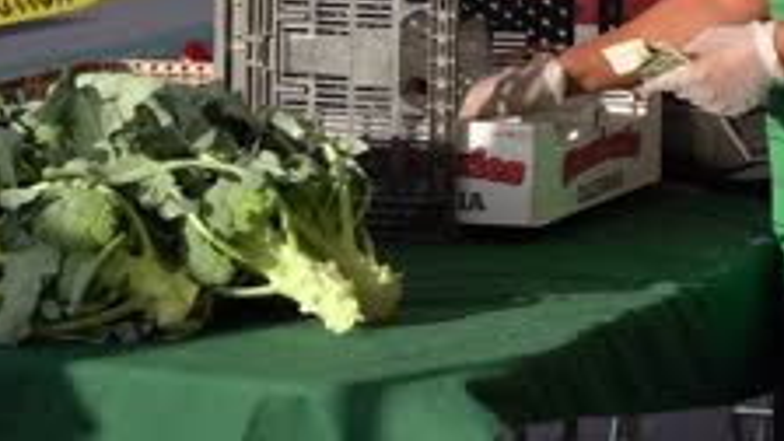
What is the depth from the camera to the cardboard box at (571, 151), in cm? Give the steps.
Edge pixels: (456, 186), (662, 137)
Actual size across the view ~ 31.5 cm
Size in the image = sqrt((662 - 456)**2 + (186 - 137)**2) = 212 px
Focal length ~ 3600 px
Distance from the camera = focal length * actual size / size in the image = 3600 * 31.5 / 212 = 534.9 cm
